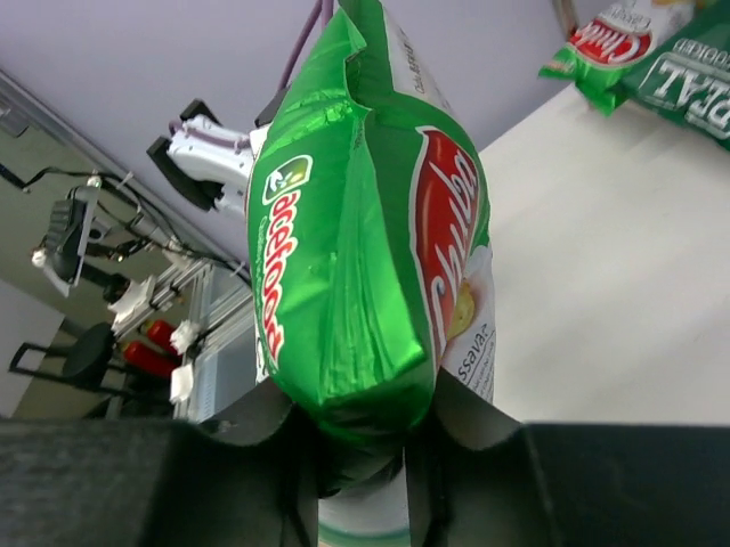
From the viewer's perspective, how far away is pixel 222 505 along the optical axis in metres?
0.045

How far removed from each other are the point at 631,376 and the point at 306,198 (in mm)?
469

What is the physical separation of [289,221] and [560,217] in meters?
0.618

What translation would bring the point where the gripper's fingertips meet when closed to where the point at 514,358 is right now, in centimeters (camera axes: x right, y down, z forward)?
(18.0, 7.9, 39.7)

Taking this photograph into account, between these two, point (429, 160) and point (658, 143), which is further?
point (658, 143)

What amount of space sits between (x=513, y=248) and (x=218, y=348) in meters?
0.684

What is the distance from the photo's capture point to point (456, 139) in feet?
0.404

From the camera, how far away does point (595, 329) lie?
508 millimetres

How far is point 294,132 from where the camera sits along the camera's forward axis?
0.116m

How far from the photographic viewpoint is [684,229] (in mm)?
515

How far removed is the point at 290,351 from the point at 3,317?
2711 mm

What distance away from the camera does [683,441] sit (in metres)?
0.033

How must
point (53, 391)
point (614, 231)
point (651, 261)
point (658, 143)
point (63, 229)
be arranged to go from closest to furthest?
1. point (651, 261)
2. point (614, 231)
3. point (658, 143)
4. point (63, 229)
5. point (53, 391)

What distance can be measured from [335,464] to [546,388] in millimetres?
462

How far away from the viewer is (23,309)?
7.370 feet

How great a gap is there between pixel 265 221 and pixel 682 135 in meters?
0.686

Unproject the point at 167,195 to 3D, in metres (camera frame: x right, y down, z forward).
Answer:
(-0.373, -0.153, 0.820)

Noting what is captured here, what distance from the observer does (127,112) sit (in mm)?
732

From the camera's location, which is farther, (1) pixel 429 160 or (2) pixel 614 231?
(2) pixel 614 231

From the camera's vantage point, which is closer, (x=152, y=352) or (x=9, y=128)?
(x=9, y=128)

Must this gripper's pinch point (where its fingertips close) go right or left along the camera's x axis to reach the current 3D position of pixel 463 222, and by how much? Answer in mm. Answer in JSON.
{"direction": "right", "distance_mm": 25}

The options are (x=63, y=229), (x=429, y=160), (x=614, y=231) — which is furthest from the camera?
(x=63, y=229)

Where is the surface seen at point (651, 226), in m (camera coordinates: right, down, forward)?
(0.346, -0.064, 0.543)

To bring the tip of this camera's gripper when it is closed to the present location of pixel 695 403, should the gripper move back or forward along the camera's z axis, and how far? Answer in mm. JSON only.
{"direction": "forward", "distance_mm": 258}

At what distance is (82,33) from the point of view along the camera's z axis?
25.97 inches

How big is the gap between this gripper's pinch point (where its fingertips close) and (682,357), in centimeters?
42.9

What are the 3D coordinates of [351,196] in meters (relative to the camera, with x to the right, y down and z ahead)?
(-0.004, -0.017, 0.094)
